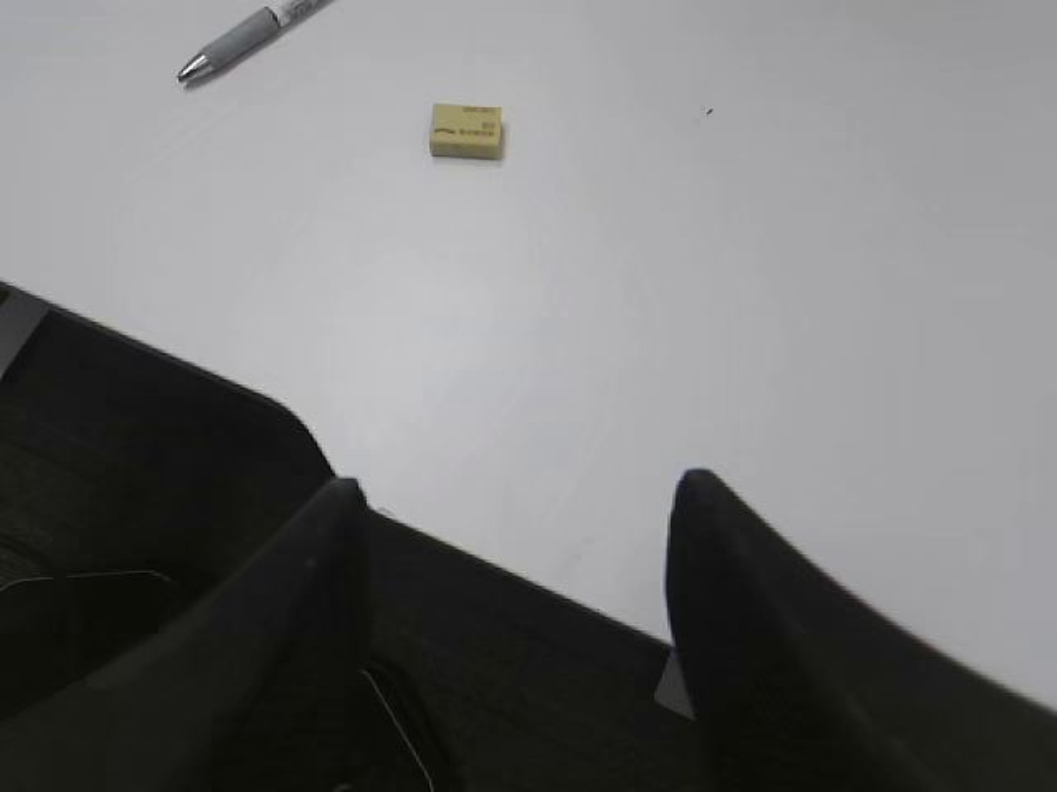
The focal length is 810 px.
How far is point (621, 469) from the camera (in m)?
0.324
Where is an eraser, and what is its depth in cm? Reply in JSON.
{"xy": [464, 131], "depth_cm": 36.5}
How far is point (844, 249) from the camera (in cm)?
36.2
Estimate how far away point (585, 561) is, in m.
0.311
